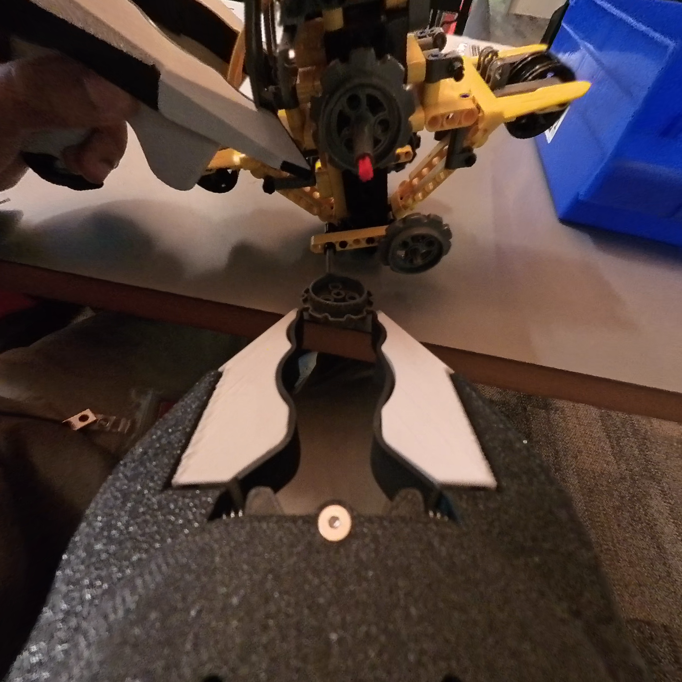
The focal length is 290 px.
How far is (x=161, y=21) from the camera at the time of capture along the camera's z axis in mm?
134

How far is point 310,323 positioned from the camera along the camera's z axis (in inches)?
6.11

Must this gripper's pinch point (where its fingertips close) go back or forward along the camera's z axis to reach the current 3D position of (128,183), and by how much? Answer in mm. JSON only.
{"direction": "forward", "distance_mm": 63}

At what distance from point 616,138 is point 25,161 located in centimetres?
35.0

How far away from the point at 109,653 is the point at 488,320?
18.9 cm

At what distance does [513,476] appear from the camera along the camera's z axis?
0.064 metres

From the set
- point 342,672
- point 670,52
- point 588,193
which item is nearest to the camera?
point 342,672

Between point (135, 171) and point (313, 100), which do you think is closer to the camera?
point (313, 100)

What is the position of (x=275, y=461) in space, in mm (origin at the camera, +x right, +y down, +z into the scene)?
(-16, 28, 68)

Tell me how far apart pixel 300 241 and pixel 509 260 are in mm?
150

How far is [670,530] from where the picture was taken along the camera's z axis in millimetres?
785

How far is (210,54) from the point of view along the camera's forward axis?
15.0 centimetres

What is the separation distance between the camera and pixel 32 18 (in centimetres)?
8.7

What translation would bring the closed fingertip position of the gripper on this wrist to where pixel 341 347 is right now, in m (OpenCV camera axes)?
(0.000, 0.019, 0.016)

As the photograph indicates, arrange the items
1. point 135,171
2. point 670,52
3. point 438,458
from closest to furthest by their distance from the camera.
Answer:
point 438,458, point 670,52, point 135,171

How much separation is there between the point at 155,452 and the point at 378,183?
15.1cm

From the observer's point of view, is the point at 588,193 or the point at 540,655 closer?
the point at 540,655

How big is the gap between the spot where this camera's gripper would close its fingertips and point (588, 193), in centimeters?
20.3

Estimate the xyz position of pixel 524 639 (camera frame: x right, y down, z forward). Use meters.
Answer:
(0.025, 0.041, 0.040)

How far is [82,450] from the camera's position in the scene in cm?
19.4

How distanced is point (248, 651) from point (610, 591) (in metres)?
1.120

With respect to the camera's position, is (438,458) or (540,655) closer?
(540,655)

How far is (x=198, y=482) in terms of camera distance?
0.205 feet

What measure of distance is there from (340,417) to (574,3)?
19.15 inches

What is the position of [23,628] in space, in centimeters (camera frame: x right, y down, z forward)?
(-13.5, 12.2, 12.1)

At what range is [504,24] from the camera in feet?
12.899

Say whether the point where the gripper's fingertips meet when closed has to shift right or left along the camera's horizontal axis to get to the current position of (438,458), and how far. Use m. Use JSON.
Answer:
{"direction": "right", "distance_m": 0.023}
